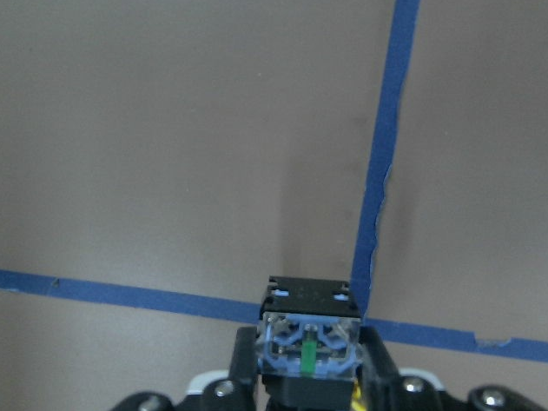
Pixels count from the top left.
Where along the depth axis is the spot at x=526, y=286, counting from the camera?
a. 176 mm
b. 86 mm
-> a
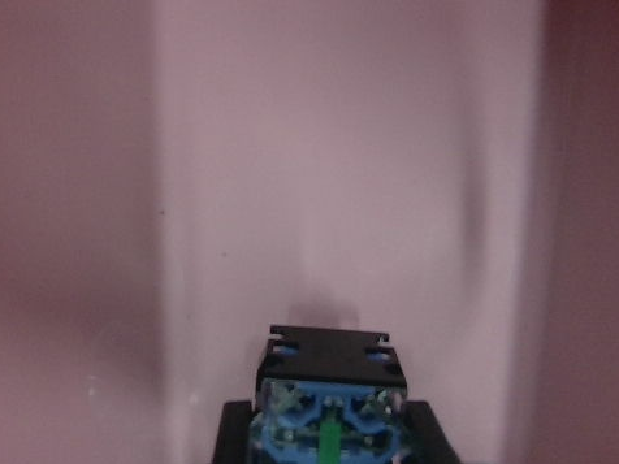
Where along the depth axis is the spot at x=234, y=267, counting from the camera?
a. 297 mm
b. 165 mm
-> b
